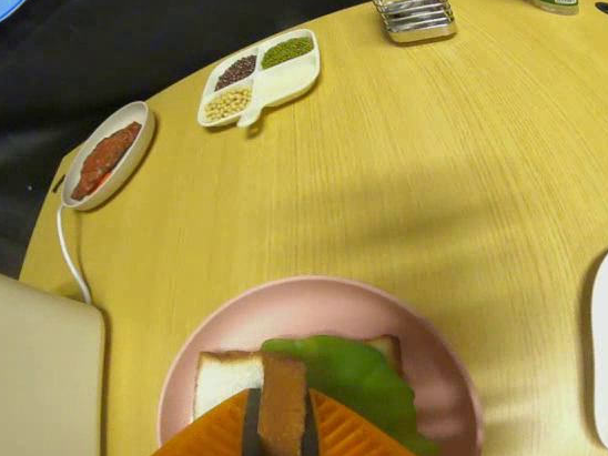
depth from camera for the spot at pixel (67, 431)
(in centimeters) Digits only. 21
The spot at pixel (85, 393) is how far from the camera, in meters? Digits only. 0.24
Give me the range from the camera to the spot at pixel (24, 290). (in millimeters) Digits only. 228
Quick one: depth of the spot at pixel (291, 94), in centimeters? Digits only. 35
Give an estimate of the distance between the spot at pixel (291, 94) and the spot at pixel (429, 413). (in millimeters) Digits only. 335
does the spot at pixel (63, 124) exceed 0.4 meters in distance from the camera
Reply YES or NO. YES
